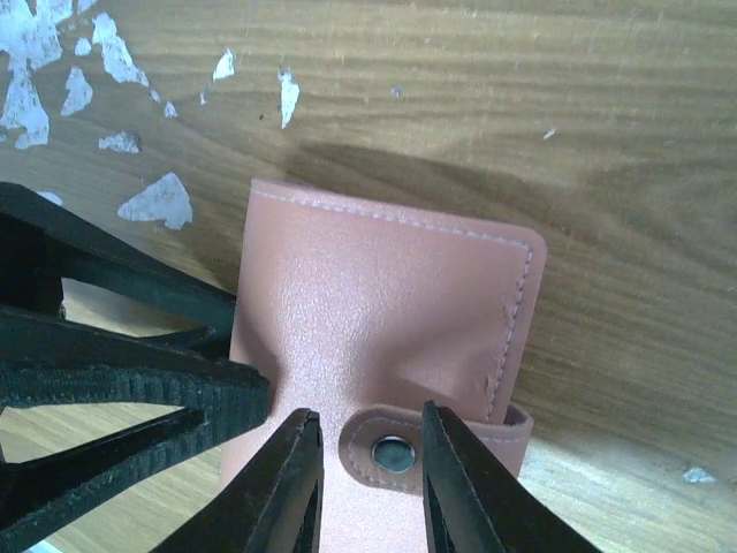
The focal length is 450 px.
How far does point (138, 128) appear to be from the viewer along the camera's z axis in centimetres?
15.0

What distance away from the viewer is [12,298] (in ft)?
0.39

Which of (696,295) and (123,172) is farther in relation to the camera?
(123,172)

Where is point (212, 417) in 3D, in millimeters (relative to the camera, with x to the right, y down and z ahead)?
(-38, 33, 107)

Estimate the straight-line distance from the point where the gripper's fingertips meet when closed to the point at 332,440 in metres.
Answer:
0.02

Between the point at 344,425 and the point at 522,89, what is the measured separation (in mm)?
88

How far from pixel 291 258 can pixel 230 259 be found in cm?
4.9

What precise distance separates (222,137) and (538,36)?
0.09 meters

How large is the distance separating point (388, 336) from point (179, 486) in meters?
0.12

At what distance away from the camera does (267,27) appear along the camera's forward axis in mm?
127

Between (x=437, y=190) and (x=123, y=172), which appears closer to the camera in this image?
(x=437, y=190)

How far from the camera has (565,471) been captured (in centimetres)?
11.4

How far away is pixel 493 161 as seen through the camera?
0.11 meters

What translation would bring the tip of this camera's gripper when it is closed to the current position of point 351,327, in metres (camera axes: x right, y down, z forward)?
(-0.005, -0.022, 0.006)

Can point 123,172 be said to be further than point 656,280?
Yes

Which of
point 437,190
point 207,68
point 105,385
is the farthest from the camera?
point 207,68

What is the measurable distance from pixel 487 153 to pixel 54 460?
12.7cm

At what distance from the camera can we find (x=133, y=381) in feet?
0.30

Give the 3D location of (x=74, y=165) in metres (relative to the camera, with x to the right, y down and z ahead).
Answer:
(-0.109, -0.042, 0.165)

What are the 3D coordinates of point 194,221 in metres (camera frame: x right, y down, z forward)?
(-0.058, -0.019, 0.147)

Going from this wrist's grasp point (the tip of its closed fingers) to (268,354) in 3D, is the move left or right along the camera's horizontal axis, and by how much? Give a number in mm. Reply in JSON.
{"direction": "left", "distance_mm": 26}

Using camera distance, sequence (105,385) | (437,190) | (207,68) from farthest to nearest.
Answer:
(207,68) > (437,190) > (105,385)

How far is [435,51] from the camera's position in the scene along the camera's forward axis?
0.363 feet

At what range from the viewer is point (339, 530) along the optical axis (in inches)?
4.59

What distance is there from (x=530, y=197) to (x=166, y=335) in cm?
11.4

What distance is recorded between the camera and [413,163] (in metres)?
0.12

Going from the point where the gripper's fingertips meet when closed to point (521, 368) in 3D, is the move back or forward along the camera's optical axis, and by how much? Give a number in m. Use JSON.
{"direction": "forward", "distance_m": 0.019}
